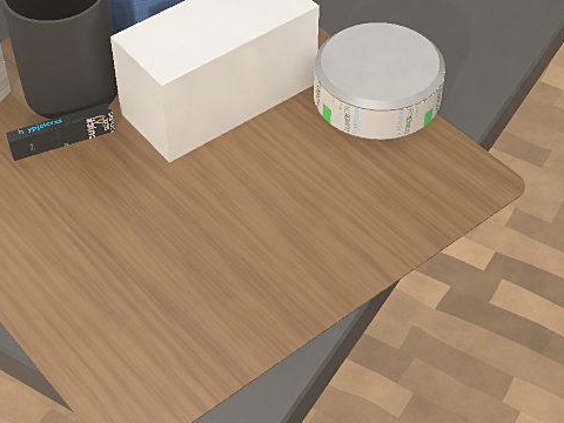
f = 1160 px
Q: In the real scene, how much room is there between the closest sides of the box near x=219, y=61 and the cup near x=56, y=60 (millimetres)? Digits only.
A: 11
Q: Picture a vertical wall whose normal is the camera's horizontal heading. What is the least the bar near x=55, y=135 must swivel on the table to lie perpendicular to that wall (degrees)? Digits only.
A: 66
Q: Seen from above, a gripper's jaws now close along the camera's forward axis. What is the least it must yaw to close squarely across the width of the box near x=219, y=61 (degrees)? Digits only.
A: 38
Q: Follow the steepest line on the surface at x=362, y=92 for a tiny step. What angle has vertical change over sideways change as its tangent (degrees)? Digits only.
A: 1
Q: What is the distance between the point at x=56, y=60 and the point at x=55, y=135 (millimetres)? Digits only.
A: 50
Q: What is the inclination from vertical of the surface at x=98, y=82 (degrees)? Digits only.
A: 1
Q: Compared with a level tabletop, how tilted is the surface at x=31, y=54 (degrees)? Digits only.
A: 89
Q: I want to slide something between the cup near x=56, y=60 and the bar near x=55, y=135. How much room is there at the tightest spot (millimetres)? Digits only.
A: 10
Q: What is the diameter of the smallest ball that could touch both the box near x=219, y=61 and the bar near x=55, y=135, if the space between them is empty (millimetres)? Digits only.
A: 10
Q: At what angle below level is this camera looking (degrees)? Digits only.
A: 49
